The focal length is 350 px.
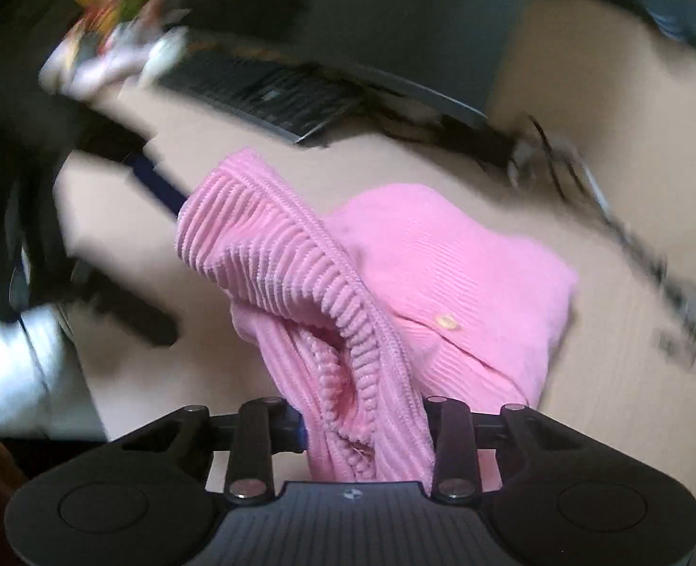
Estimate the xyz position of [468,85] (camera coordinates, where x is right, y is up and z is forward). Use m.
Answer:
(0.109, 0.183, 0.278)

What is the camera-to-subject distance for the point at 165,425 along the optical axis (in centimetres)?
7.7

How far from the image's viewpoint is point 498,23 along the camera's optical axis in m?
0.230

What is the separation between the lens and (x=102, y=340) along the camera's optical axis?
0.192 metres

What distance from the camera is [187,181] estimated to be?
329mm

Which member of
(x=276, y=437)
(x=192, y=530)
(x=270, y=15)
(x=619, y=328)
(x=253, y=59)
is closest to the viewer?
(x=192, y=530)

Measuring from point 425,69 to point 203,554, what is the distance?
378 millimetres

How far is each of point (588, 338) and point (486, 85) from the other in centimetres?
23.7

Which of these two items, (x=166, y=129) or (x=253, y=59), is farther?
(x=253, y=59)

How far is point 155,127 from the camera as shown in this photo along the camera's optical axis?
428mm

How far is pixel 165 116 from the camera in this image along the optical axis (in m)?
0.459

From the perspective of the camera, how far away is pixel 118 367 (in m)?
0.182

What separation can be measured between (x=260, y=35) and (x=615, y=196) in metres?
0.563

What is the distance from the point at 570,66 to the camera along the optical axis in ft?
1.098

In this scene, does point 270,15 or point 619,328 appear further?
point 270,15

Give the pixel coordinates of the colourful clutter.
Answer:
(105, 41)

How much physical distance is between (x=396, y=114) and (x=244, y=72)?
0.252m

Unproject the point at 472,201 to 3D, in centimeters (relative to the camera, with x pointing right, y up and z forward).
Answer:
(13.7, 9.1, 36.9)
